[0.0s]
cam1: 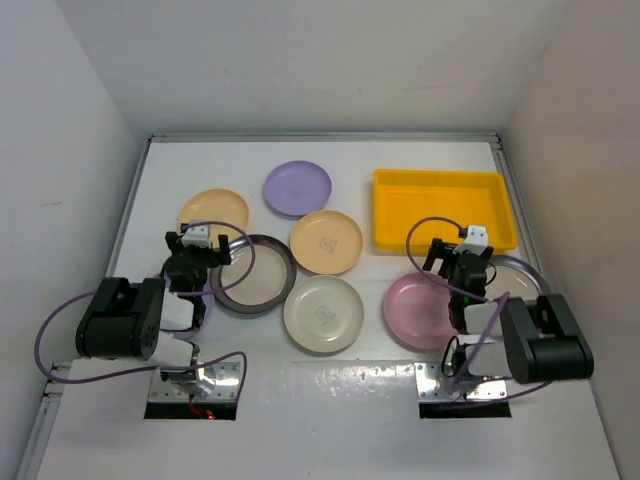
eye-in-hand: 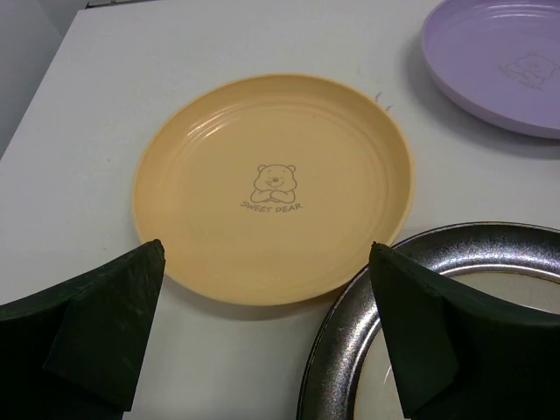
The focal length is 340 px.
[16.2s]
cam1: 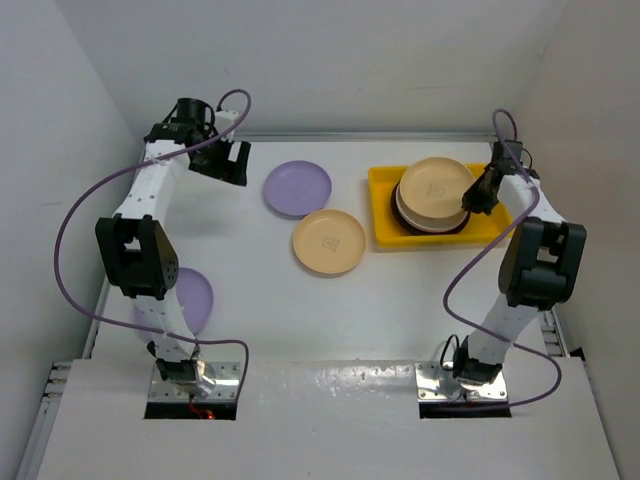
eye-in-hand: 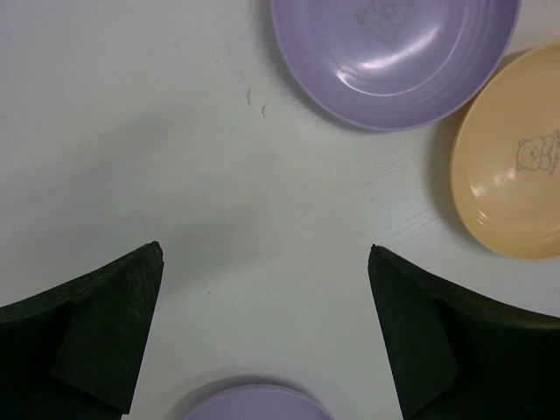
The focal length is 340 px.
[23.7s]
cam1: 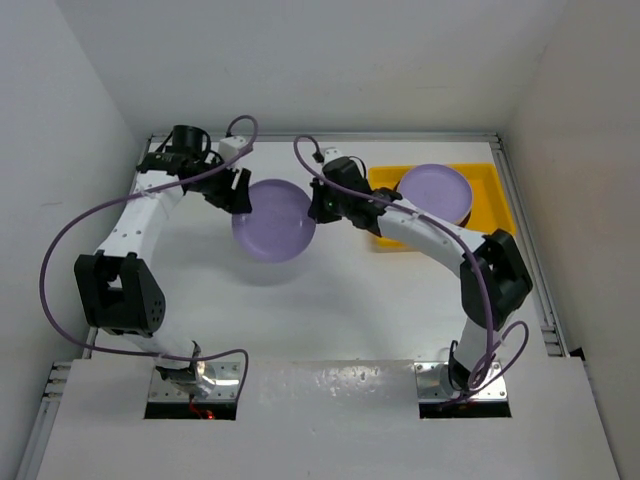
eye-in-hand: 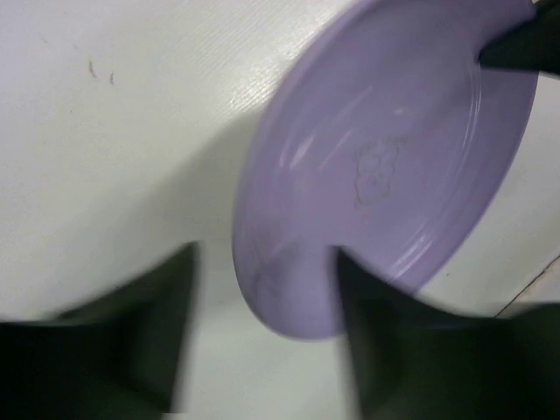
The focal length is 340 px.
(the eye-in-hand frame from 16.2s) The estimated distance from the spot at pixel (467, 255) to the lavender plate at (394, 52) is 213 mm.
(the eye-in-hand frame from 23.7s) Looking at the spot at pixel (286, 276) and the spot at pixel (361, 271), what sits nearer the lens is the spot at pixel (361, 271).
